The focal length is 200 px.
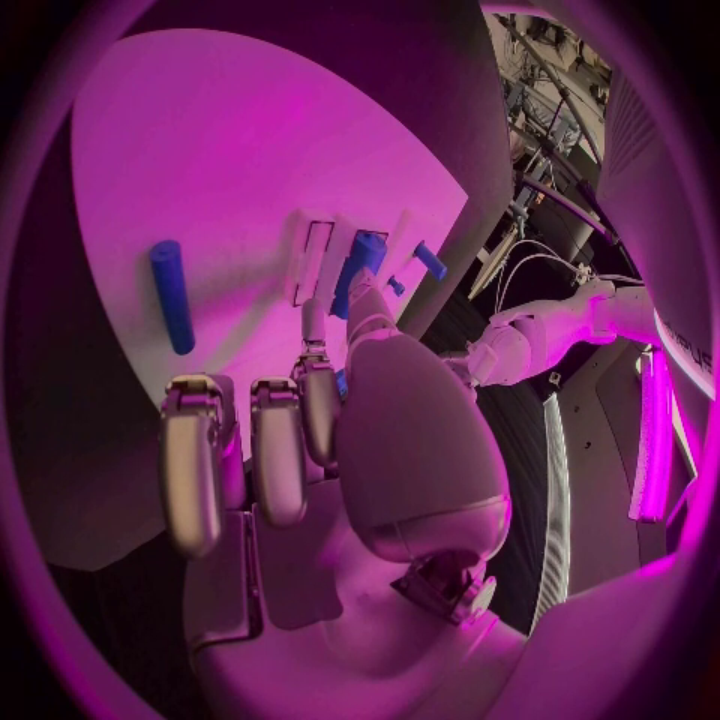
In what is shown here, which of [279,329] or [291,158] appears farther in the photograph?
[279,329]

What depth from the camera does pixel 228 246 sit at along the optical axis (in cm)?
8.8

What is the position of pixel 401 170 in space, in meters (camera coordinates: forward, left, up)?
(0.132, -0.037, 0.121)

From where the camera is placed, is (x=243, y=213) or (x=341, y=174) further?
(x=341, y=174)

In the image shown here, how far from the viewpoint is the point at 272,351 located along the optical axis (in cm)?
17.7

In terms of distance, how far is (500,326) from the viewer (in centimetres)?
32.3

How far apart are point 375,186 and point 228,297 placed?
0.119 metres

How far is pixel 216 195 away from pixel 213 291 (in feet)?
0.147

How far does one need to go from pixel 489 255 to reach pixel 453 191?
1.503m

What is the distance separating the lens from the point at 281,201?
9.3 centimetres

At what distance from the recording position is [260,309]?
0.441 ft

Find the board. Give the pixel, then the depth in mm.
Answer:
(227, 167), 63 mm

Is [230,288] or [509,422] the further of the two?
[509,422]

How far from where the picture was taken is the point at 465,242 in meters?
0.395

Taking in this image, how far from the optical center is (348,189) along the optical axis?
117 mm

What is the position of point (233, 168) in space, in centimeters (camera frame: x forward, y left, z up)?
(6.5, 5.4, 6.8)

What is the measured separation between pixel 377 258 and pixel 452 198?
0.579 feet

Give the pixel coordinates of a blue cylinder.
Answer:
(173, 294)

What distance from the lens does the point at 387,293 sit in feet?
0.847
